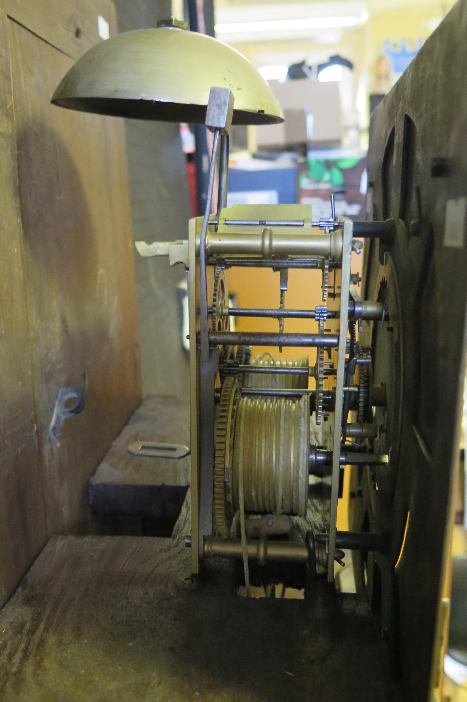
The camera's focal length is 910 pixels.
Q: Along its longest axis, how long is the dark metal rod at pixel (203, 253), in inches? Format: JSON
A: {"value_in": 5.1}
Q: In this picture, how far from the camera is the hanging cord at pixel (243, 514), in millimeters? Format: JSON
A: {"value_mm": 512}
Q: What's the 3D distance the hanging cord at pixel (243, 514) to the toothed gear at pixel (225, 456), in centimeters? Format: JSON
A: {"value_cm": 3.4}
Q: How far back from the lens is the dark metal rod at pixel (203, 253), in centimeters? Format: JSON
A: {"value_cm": 49.2}
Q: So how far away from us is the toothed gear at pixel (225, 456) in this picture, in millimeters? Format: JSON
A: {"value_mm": 512}
